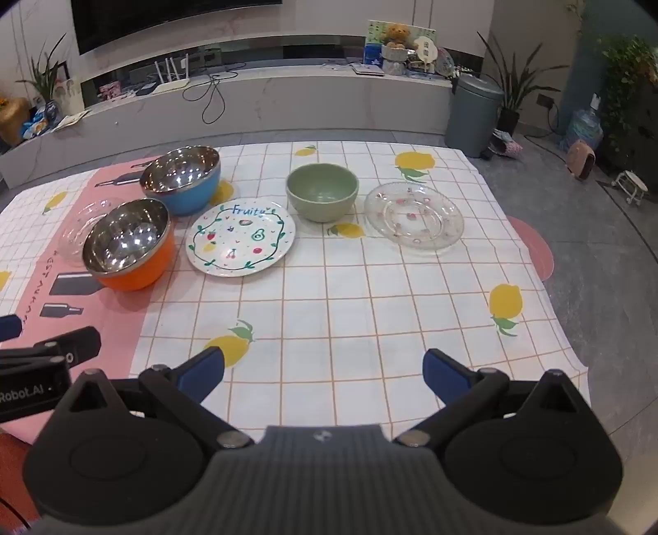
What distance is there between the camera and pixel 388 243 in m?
0.408

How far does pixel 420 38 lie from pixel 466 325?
169.4 centimetres

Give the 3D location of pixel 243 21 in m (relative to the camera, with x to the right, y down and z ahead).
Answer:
(-0.435, -1.368, 1.183)

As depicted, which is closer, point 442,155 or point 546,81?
point 442,155

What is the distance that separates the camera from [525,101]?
1.549m

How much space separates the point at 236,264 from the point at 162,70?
1671 mm

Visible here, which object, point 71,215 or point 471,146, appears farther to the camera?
point 471,146

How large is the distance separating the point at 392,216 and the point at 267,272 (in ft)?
0.653

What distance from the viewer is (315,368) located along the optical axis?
0.297m

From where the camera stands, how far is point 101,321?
31.7 cm

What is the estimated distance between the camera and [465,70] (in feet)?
4.466

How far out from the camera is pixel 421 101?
1386mm

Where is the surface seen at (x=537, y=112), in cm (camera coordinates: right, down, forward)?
(154.6, -119.2, 159.8)

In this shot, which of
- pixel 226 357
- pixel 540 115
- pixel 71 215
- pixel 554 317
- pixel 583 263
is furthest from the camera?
pixel 540 115

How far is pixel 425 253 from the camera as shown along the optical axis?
1.305 feet

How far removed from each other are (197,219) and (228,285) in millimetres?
145

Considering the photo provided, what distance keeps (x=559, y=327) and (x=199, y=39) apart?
193.5 centimetres

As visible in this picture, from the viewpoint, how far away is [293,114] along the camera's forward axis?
1.430 m

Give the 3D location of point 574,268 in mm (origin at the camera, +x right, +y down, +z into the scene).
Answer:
(1009, -36, 944)

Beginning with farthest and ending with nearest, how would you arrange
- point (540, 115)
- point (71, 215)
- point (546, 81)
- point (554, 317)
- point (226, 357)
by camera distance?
point (540, 115)
point (546, 81)
point (71, 215)
point (554, 317)
point (226, 357)

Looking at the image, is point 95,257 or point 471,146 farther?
point 471,146

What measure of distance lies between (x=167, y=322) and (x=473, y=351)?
350mm

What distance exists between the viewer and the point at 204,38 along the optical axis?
4.007ft
